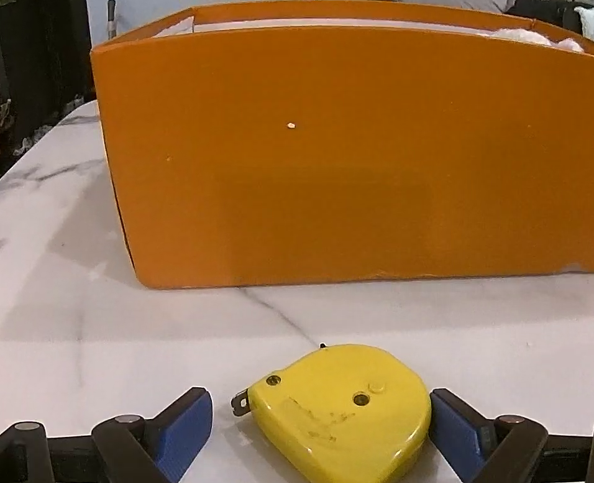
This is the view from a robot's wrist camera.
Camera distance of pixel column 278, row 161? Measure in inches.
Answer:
6.5 inches from the camera.
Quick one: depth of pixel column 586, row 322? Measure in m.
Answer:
Its depth is about 0.172 meters.
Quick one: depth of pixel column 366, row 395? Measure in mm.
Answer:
Depth: 124 millimeters.
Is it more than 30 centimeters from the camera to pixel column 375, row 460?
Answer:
No.
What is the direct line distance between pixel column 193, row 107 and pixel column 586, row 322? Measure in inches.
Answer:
About 7.1 inches.
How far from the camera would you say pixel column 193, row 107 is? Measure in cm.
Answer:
Looks like 15.3 centimeters.
